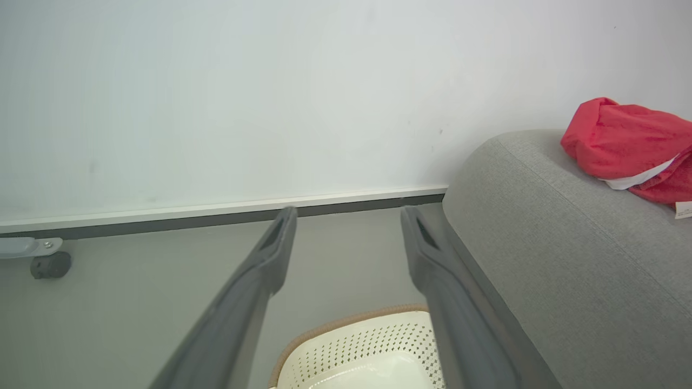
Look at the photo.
The camera sees pixel (325, 67) at a depth of 485 mm.
From the camera's viewpoint, the closer of pixel (264, 31) and pixel (119, 269) is pixel (264, 31).
The depth of pixel (512, 172) is 486 mm.
